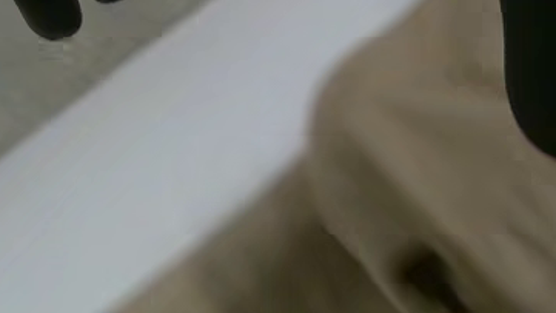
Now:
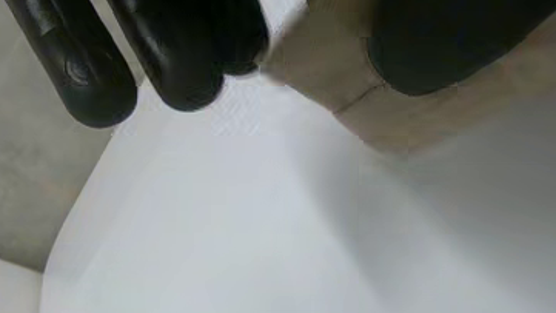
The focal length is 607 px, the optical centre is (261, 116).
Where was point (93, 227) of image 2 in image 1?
[2, 193]
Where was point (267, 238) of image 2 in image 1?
[158, 232]
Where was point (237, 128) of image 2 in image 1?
[157, 158]
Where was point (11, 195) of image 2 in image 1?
out of view
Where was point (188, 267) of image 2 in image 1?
[90, 238]
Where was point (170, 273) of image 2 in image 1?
[73, 240]
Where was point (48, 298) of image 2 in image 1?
out of view
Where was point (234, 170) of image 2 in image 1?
[146, 185]
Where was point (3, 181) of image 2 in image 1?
out of view
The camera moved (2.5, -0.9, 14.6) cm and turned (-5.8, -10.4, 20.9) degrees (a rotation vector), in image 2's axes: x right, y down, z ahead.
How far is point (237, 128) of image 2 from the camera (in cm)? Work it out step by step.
In image 1: (157, 158)
Lens distortion: small
Corrected for the turn = (157, 158) rotated by (5.8, 10.4, -20.9) degrees = (276, 112)
Disparity in x = 276 - 237 = 39 px
Pixels from centre = 276 - 261 = 15 px
Depth = (focal length · move right - pixels from centre · move ahead) / disparity = (607 · 2.5 - 15 · 14.6) / 39 = (1517.5 - 219) / 39 = 1298.5 / 39 = 33.3 cm
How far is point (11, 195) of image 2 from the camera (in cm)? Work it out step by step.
In image 1: out of view, so can't triangulate
Estimated depth ≈ 59.6 cm
